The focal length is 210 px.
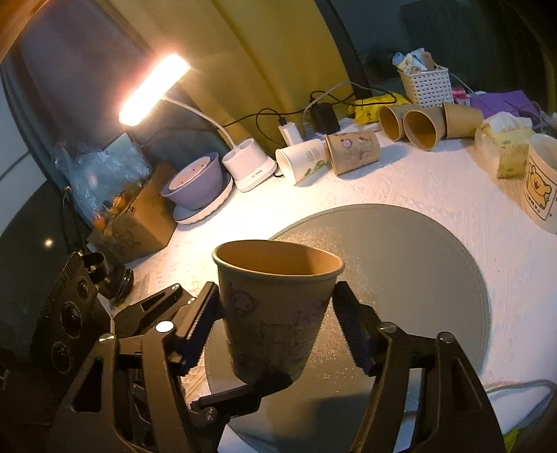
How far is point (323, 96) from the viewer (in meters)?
0.39

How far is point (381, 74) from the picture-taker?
0.41m

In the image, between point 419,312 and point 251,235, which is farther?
point 251,235

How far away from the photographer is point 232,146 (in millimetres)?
480

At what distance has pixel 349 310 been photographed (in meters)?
0.09

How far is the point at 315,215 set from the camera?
1.007 feet

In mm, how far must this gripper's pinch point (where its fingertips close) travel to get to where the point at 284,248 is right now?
27

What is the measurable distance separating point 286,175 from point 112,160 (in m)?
0.44

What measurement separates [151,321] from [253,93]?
466 millimetres

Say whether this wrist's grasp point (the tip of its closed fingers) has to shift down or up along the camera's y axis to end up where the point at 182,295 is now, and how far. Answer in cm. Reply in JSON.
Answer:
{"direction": "down", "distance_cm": 2.0}

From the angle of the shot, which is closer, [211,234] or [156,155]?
[211,234]

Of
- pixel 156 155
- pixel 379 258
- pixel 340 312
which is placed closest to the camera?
pixel 340 312

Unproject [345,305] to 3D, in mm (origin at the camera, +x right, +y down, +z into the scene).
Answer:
(34, 37, 96)

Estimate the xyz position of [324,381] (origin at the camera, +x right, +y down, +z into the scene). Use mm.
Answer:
(43, 135, 151)

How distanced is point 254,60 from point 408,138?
350 mm

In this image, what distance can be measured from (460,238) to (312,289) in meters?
0.20

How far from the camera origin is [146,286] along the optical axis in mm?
383

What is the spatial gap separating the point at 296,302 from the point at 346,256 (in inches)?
6.45

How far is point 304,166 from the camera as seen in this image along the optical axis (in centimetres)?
36.4

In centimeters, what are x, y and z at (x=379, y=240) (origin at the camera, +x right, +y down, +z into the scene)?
(11.9, 1.3, 22.6)

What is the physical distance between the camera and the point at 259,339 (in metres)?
0.09

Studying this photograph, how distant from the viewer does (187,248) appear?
0.41 meters

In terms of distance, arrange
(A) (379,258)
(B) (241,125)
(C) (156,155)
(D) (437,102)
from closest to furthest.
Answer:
(A) (379,258)
(D) (437,102)
(B) (241,125)
(C) (156,155)

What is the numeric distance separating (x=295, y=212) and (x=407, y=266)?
19.5cm

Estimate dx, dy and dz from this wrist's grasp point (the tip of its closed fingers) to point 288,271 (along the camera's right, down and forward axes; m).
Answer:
(0.007, -0.007, 0.013)

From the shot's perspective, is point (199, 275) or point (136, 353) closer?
point (136, 353)

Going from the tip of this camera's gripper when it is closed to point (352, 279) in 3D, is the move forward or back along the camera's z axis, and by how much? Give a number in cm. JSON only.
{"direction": "forward", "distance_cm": 8.2}
